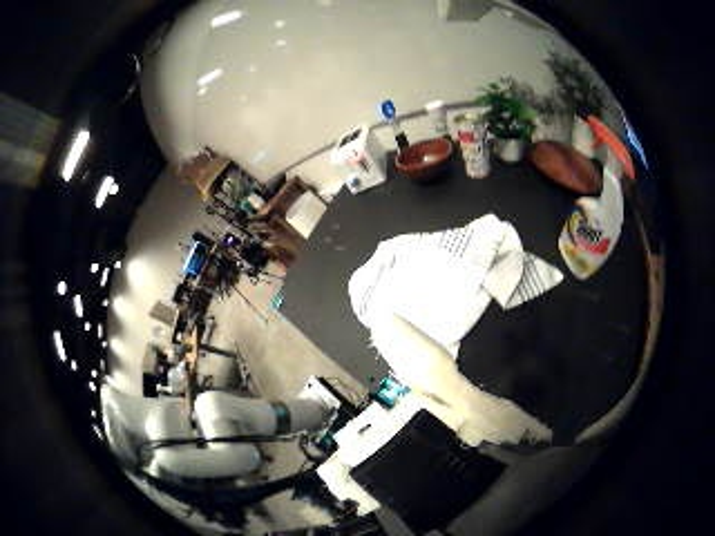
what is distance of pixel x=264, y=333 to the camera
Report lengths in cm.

Roughly 184.2cm.

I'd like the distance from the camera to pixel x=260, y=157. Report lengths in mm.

Roughly 1297mm.

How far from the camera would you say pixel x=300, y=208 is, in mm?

Roughly 1112mm.

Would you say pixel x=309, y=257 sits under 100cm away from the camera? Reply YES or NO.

YES.

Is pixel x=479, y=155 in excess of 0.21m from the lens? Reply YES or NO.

YES.

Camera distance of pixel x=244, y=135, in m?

Roughly 1.058m.

